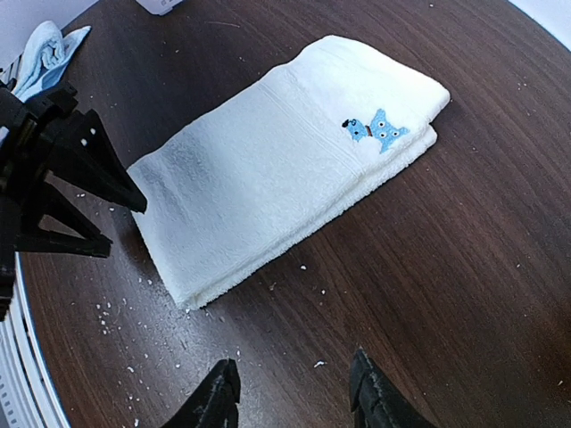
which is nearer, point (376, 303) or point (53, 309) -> Point (376, 303).
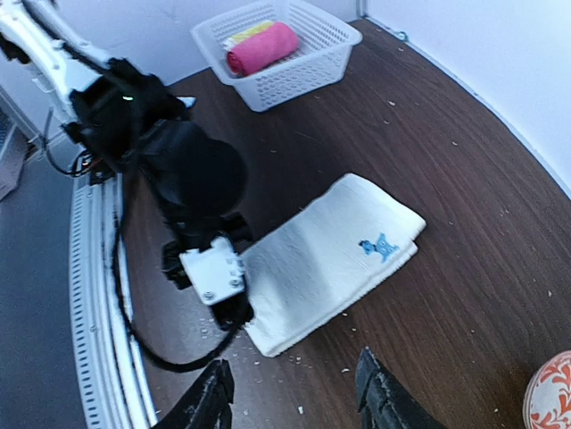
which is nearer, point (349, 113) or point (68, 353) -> Point (68, 353).
